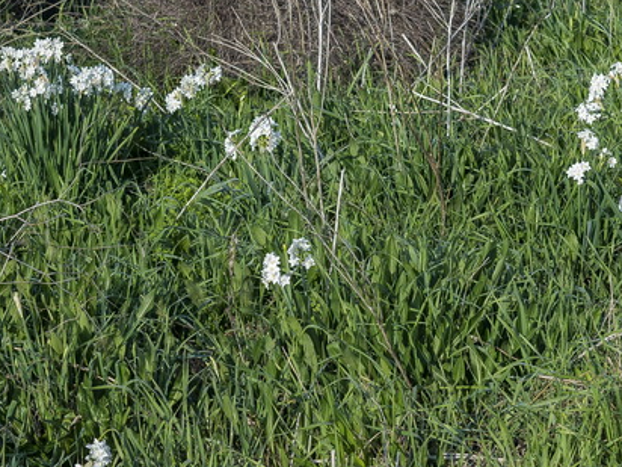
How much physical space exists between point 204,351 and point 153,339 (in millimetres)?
193

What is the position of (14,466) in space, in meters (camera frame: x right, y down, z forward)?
(-0.60, 0.47, 5.05)

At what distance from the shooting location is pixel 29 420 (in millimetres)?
5859

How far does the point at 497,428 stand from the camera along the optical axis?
5825 millimetres

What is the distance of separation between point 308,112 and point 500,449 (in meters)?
1.96

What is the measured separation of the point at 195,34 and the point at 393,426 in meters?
4.62

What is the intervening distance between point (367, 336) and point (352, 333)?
4 cm

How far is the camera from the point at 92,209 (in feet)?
25.1

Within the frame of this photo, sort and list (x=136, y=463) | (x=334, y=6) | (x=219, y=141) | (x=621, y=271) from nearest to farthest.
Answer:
(x=136, y=463) < (x=621, y=271) < (x=219, y=141) < (x=334, y=6)

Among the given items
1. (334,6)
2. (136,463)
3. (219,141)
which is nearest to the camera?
(136,463)

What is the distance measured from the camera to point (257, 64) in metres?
9.65

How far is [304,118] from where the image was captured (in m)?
7.66

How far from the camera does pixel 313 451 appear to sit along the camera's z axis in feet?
19.0

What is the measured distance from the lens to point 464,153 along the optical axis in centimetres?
759

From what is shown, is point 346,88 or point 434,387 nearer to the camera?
point 434,387

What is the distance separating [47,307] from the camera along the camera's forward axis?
21.4ft

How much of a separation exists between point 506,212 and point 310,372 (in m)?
1.37

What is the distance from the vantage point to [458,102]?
8261mm

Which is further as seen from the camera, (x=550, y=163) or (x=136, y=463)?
(x=550, y=163)

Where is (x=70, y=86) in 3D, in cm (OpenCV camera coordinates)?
(-76, -46, 788)

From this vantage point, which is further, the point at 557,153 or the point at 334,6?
the point at 334,6

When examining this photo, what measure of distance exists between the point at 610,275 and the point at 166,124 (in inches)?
96.3

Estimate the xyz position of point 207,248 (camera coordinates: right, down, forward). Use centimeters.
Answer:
(-29, 4, 712)
